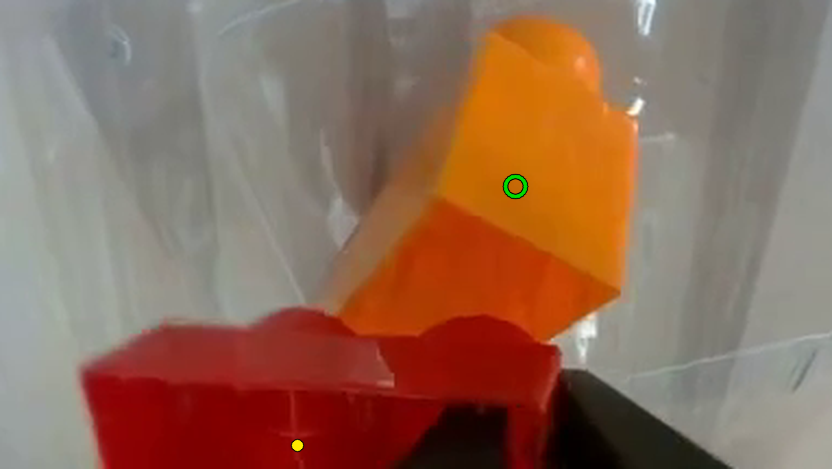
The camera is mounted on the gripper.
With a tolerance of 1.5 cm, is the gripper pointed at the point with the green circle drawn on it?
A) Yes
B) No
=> B)
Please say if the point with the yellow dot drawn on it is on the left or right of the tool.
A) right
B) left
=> B)
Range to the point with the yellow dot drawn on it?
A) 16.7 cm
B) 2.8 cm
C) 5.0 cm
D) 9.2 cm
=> D)
